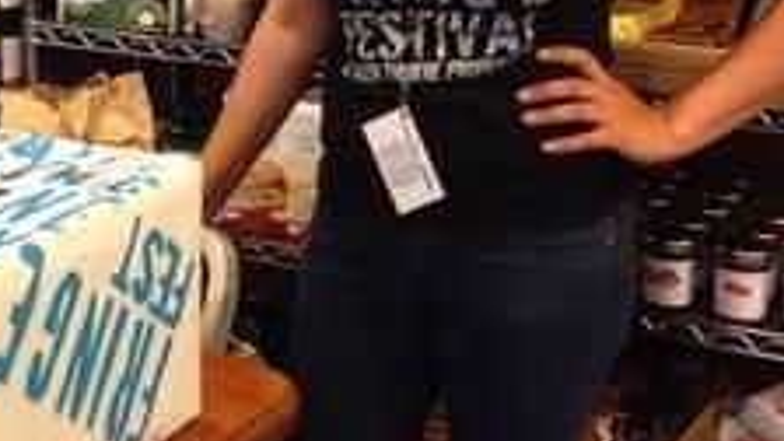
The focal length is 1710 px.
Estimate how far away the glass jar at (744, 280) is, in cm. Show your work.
Edge pixels: (744, 237), (744, 324)
Actual size ≈ 10.3 cm
Size in pixels = 324 - 237 = 87 px
Depth = focal length * actual size / size in pixels = 1710 * 10.3 / 87 = 202.4 cm
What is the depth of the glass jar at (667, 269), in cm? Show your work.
Edge pixels: (671, 236), (671, 310)
Actual size ≈ 9.0 cm
Size in pixels = 310 - 236 = 74 px
Depth = focal length * actual size / size in pixels = 1710 * 9.0 / 74 = 208.0 cm
